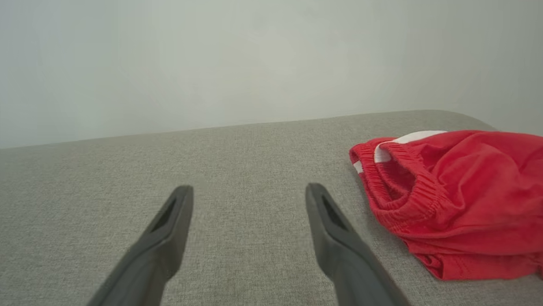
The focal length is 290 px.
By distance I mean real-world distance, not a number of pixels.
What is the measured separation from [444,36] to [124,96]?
59.8 centimetres

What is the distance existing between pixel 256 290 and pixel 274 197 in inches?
3.72

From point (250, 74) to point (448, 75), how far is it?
36.8cm

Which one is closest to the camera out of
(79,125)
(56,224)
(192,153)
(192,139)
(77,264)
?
(77,264)

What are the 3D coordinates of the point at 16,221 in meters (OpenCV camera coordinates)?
(-0.230, 0.060, 0.236)

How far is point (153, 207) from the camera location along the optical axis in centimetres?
24.8

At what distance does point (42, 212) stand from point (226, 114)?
14.93 inches

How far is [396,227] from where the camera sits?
185 millimetres

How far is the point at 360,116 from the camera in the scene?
1.432ft

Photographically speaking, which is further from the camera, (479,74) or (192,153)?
(479,74)

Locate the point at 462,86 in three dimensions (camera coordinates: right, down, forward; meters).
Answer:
(0.363, -0.125, 0.562)

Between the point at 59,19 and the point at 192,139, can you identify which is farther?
the point at 59,19

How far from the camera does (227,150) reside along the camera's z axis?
344 millimetres

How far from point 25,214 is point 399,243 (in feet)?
1.063

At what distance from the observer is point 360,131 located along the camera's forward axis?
37.6 centimetres

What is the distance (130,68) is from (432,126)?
1.689ft

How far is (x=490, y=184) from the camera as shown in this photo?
0.181 meters

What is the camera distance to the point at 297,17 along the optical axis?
0.513m

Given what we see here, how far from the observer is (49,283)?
182 mm

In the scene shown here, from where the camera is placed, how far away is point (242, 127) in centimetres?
41.8

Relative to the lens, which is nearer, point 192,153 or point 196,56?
point 192,153

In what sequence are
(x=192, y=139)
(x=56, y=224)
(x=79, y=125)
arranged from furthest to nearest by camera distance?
(x=79, y=125), (x=192, y=139), (x=56, y=224)

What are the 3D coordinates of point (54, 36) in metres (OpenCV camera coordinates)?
(-0.388, -0.209, 0.509)
